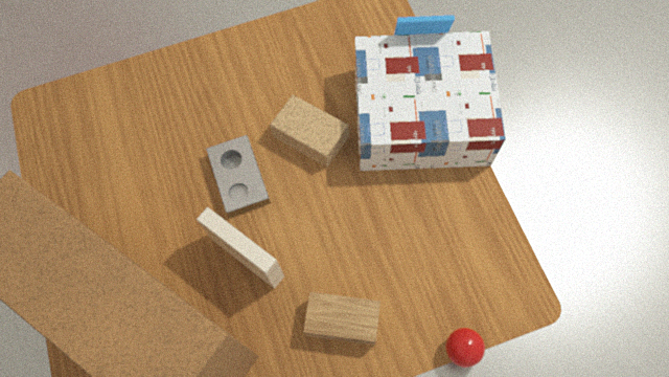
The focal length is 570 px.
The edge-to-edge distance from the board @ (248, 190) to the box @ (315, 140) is 2.0 centimeters.
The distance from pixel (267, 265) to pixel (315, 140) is 11.6 centimeters.
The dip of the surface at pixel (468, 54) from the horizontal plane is 0 degrees.
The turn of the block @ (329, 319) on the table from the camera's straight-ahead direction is 78 degrees.
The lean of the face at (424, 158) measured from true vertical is 0 degrees.
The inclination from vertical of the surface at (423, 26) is 16 degrees.
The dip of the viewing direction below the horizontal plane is 68 degrees.
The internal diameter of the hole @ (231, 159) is 1.8 centimeters.
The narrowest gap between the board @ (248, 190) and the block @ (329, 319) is 8.4 centimeters.
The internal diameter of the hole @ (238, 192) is 1.6 centimeters.
